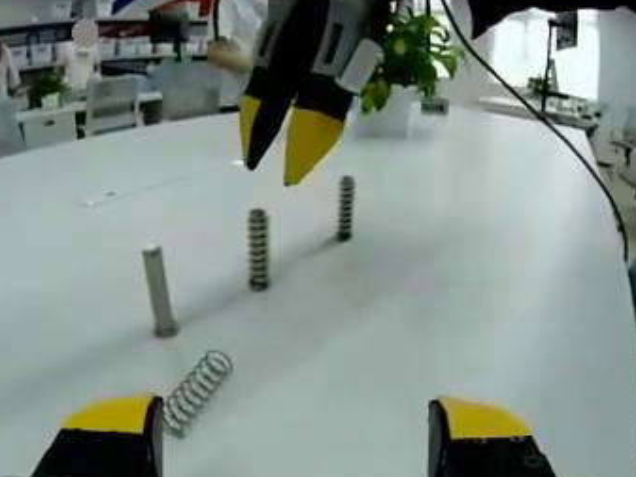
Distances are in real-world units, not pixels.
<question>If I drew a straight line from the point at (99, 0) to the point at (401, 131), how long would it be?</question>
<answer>~5.34m.</answer>
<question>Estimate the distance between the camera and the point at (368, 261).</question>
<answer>~0.33m.</answer>
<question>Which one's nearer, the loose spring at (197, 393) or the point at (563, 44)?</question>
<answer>The loose spring at (197, 393).</answer>
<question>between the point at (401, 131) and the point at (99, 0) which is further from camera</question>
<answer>The point at (99, 0).</answer>
